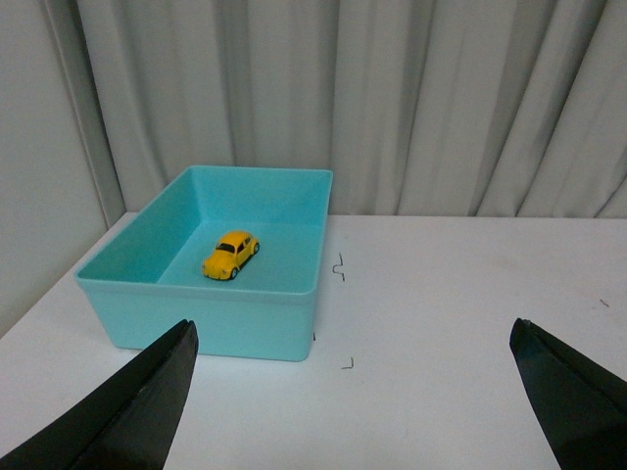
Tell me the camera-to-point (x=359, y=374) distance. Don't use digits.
Forty centimetres.

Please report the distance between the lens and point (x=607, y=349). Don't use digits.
Forty-four centimetres.

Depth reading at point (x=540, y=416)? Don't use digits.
Nine centimetres.

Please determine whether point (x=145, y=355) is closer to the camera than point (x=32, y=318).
Yes.

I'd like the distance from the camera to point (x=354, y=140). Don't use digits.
Sixty centimetres.

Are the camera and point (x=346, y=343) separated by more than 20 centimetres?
Yes.

